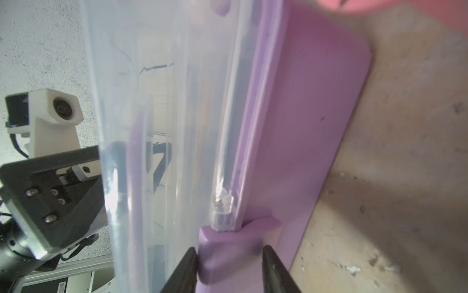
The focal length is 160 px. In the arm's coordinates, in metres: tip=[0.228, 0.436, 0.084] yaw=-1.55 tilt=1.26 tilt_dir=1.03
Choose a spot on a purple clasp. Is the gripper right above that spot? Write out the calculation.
Purple clasp: pixel (227, 251)
Going straight down, the gripper lands at: (316, 229)
Offset right in the image ≈ 0.012 m, ignoring height (the point only appears left of the landing spot because of the viewpoint)
Offset up in the image ≈ 0.004 m
Image right, in the arm's axes = (cos(yaw), sin(yaw)) = (cos(-1.55), sin(-1.55)) = (0.021, -1.000)
Image up, in the arm's axes = (-sin(yaw), cos(yaw)) = (1.000, 0.021)
Move = offset right · image right + offset up · image up = 0.012 · (0.021, -1.000) + 0.004 · (1.000, 0.021) = (0.004, -0.012) m
New position = tip + move = (0.228, 0.436) + (0.004, -0.012) = (0.232, 0.424) m
Length of the move = √(0.004² + (-0.012)²) = 0.013 m
Lined up (within 0.02 m)? 0.013 < 0.02, so yes
